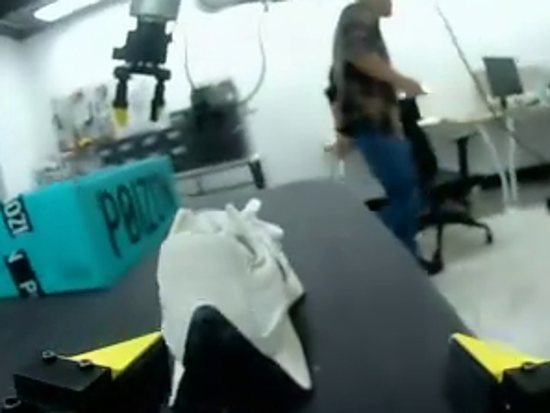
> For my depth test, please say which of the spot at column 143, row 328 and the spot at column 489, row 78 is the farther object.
the spot at column 489, row 78
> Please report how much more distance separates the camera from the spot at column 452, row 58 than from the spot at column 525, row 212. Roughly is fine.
0.6 meters
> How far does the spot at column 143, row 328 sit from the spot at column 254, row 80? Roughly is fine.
3.1 meters
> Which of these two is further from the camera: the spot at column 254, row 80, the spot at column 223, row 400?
the spot at column 254, row 80
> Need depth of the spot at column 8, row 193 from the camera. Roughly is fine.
3.0 meters
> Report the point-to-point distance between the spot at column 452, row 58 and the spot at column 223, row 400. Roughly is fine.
3.6 meters
